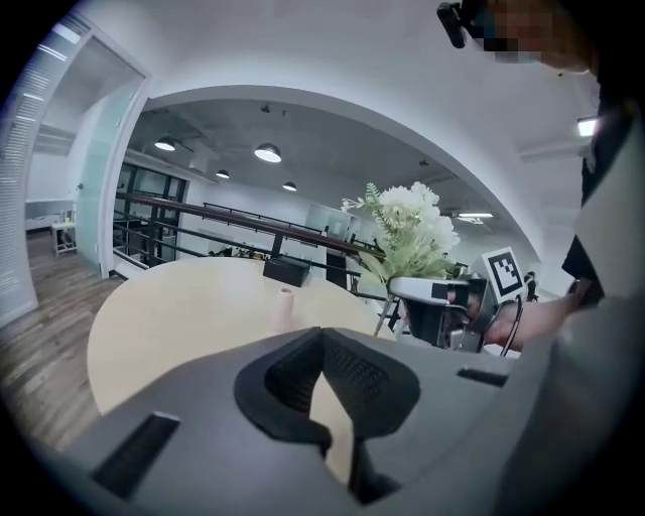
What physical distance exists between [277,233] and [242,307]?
2.586 ft

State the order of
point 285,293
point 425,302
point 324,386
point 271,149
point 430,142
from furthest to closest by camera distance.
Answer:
point 271,149
point 430,142
point 285,293
point 324,386
point 425,302

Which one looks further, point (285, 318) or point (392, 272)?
point (285, 318)

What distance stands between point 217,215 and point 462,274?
143.1cm

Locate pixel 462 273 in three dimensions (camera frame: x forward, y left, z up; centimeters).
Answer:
(19.2, -22.2, -2.7)

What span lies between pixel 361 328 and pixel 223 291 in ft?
1.717

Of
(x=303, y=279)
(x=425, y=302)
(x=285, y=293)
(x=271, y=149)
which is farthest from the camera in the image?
(x=271, y=149)

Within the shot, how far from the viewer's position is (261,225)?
44.08 inches

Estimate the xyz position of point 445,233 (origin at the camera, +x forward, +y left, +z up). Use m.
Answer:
(0.203, -0.197, 0.037)

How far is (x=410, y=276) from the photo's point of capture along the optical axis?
0.211 m

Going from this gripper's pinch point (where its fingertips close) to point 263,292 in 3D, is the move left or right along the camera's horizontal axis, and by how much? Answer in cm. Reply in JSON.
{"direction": "left", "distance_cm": 24.6}

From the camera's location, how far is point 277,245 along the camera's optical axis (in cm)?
117.5

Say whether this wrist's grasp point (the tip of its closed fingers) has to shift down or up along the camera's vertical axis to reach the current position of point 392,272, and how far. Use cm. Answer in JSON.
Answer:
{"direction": "up", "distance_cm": 3.0}

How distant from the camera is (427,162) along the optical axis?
236.9 cm

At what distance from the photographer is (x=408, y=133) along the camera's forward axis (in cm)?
108.4

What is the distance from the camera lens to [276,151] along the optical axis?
2323mm

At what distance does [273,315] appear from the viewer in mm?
390

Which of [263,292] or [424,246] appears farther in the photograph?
[263,292]

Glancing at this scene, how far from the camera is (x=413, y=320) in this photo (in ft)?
0.670

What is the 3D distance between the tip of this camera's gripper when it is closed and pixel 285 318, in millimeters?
324

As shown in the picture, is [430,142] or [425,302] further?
[430,142]

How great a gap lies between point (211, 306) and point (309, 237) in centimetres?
87.0

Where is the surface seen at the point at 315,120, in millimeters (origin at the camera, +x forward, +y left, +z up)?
(2414, 133, 2701)

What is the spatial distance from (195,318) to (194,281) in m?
0.223

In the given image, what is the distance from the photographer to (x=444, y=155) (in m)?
1.159

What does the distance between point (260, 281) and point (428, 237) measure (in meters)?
0.658

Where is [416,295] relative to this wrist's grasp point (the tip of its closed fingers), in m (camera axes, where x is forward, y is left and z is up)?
(0.066, -0.114, 0.002)
